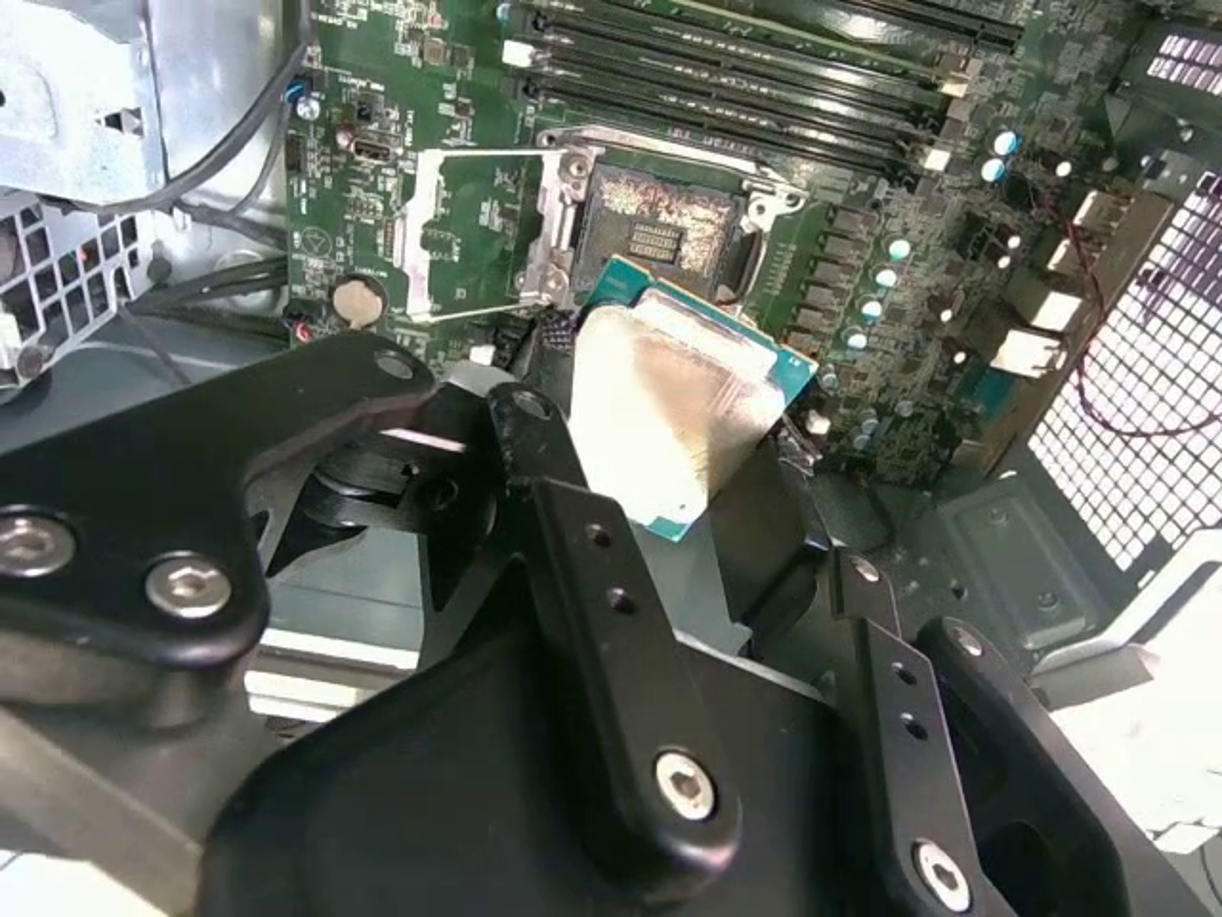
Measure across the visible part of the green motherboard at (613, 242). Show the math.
Actual size ≈ 29.5 cm
Endpoints: (293, 242), (1045, 242)
Size in pixels = 1045 - 293 = 752 px
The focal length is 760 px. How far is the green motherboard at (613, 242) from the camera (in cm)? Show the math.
Distance = focal length · actual size / size in pixels = 760 · 29.5 / 752 = 29.8 cm
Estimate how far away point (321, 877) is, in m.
0.052
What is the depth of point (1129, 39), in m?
0.253
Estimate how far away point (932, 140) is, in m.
0.263
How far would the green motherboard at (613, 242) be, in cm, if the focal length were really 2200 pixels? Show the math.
Distance = focal length · actual size / size in pixels = 2200 · 29.5 / 752 = 86.3 cm
